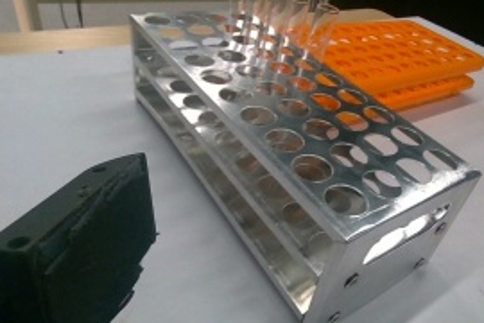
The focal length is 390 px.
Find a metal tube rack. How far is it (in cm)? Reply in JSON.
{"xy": [337, 189], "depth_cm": 16.9}
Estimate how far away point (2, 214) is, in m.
0.21
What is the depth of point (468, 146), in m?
0.38
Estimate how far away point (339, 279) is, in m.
0.17
